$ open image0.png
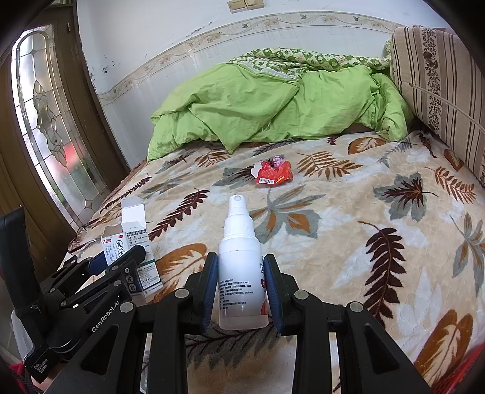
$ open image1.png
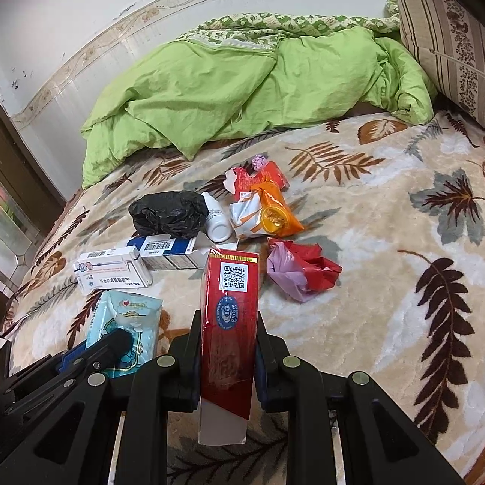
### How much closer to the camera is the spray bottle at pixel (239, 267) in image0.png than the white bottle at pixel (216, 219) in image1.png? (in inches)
6.1 inches

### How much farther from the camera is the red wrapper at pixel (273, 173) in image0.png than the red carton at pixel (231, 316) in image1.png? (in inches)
12.5 inches

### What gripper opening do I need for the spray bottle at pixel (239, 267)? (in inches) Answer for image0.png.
1.1 inches

